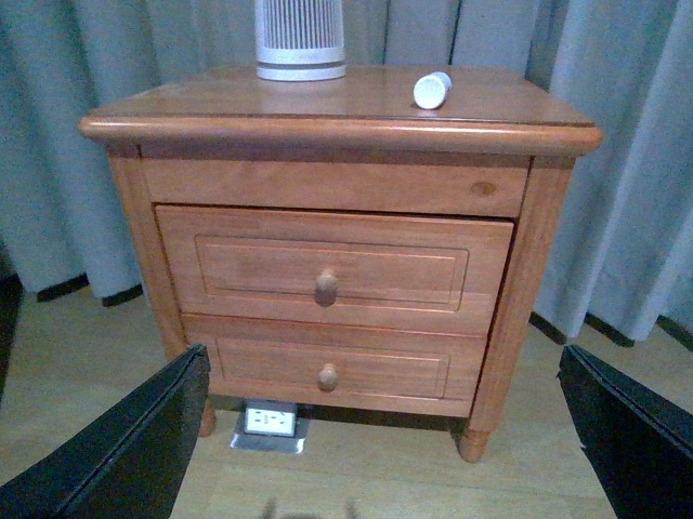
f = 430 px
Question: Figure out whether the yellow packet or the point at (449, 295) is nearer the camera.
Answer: Not in view

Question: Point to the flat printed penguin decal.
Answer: Not in frame

